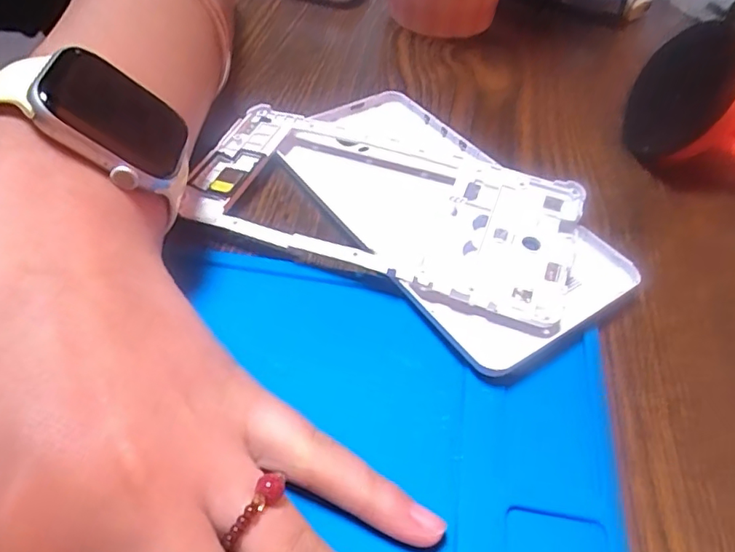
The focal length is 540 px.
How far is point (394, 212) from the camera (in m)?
0.195
